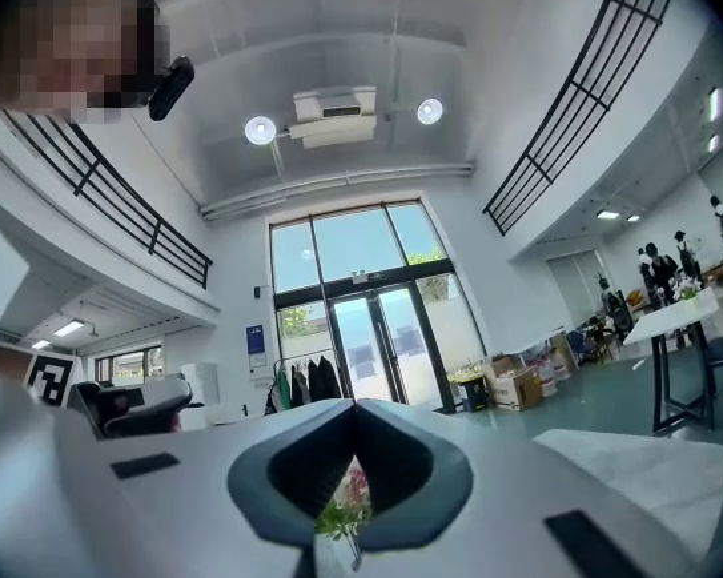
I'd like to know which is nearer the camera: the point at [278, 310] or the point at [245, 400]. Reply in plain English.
The point at [278, 310] and the point at [245, 400] differ in depth, and the closer of them is the point at [245, 400].

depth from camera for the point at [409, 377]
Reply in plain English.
Judging by eye, the point at [409, 377] is 3.13 m from the camera.

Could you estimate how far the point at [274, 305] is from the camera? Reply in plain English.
From the lens, the point at [274, 305] is about 3.48 m away.

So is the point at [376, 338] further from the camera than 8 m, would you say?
no

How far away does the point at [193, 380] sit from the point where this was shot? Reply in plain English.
The estimated depth of the point at [193, 380] from the camera is 2.36 m.

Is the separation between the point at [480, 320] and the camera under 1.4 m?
no

